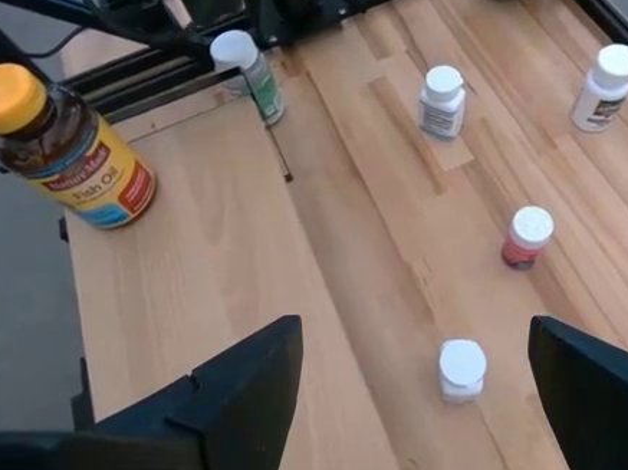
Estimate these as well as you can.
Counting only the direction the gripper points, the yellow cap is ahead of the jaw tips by 21.7 cm.
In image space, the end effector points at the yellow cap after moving up.
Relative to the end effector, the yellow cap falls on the left.
